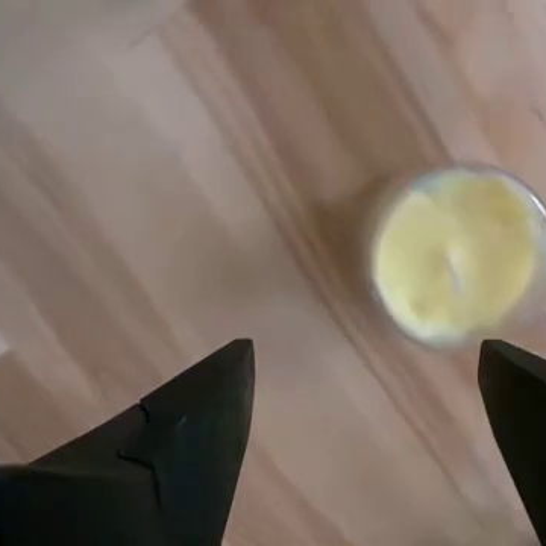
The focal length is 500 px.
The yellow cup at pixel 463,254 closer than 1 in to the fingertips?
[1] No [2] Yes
1
